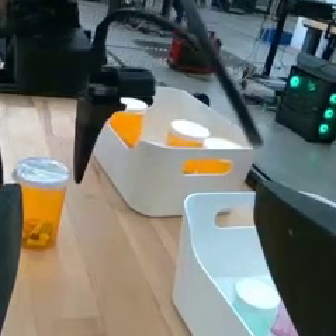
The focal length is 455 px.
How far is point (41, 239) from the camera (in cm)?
38.4
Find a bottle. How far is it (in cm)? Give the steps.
Location: (40, 202)
Opposite edges: (41, 158), (41, 248)
Apparent size = 248 - 158 = 90 px
True size ~ 7.6 cm
Depth = focal length * true size / apparent size = 455 * 7.6 / 90 = 38.4 cm
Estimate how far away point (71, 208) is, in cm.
45.0
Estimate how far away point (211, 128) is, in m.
0.561
